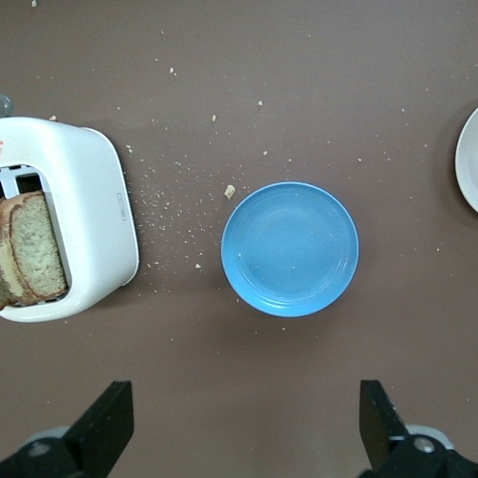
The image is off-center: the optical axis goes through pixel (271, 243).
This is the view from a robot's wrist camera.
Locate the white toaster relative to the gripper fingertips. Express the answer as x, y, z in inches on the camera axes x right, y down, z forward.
(-10.5, -6.0, 9.1)
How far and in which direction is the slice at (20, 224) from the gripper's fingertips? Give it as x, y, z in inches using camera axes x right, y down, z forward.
(-8.9, -3.1, 7.7)
